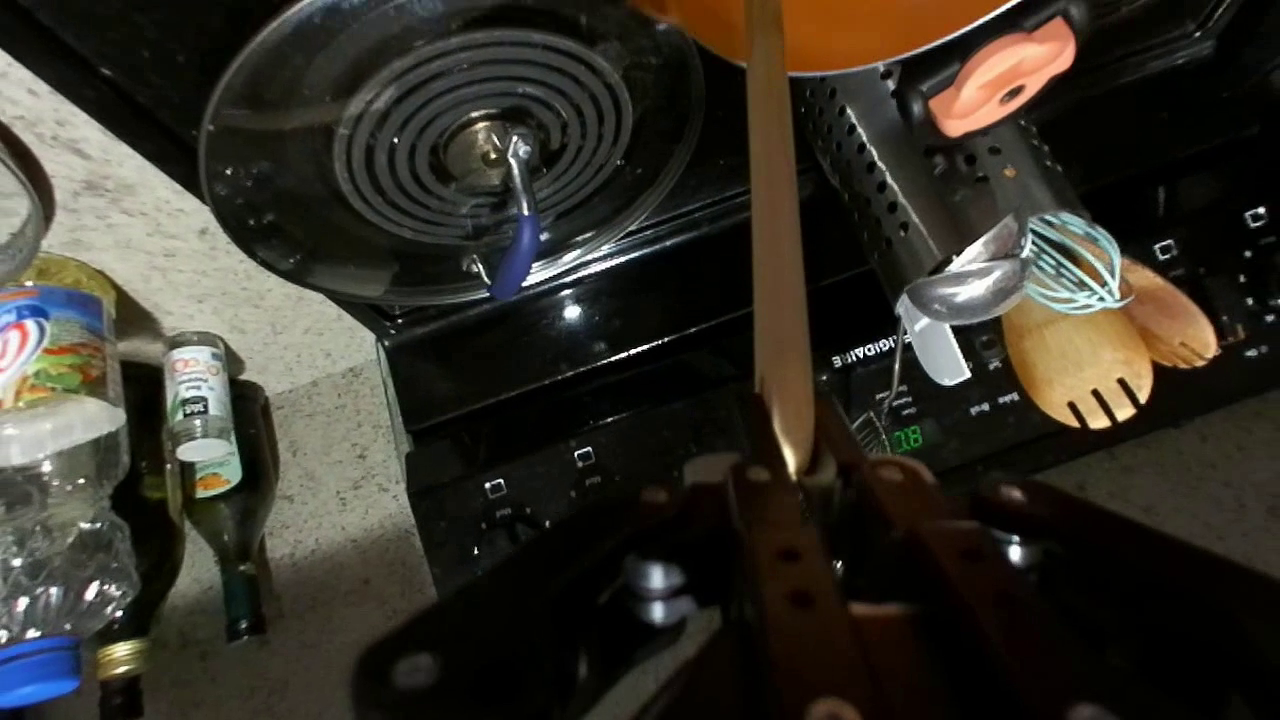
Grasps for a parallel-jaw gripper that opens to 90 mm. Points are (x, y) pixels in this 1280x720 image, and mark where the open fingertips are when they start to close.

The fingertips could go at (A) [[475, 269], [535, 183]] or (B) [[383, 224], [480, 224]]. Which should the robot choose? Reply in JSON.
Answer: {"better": "A", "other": "misses"}

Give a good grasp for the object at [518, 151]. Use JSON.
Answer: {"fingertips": [[472, 221], [542, 224]]}

